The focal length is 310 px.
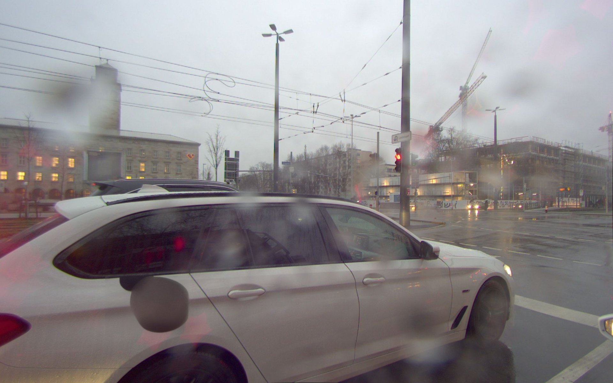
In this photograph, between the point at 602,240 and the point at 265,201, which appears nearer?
the point at 265,201

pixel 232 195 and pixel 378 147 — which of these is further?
pixel 378 147

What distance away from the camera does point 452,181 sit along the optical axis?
7481cm

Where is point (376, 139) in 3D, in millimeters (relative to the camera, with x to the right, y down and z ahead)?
(3293, -2544, 15270)

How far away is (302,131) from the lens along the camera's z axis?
23.3 meters

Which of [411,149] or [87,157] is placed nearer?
[411,149]

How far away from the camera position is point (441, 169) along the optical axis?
252 feet

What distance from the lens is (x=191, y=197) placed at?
2.01 metres

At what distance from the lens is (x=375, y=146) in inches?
638

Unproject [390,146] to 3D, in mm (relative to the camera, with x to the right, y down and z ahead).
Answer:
(3941, -2198, 15214)

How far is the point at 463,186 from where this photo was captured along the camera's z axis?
247 feet

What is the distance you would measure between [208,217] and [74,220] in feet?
2.27

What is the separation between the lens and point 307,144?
76.9 ft

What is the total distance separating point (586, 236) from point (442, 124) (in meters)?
6.55

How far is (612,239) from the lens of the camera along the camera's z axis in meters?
10.5

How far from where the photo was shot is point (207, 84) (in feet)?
5.71

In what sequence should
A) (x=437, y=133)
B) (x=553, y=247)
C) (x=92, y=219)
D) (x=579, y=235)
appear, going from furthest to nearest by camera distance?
(x=437, y=133)
(x=579, y=235)
(x=553, y=247)
(x=92, y=219)

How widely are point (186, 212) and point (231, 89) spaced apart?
2.60ft

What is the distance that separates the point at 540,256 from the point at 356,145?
919 centimetres

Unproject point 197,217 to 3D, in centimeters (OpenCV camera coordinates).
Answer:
(-72, 15, 204)

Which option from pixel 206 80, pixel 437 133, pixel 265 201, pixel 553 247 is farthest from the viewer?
pixel 437 133

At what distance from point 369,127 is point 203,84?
1360 cm

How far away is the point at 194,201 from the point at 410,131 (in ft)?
45.0
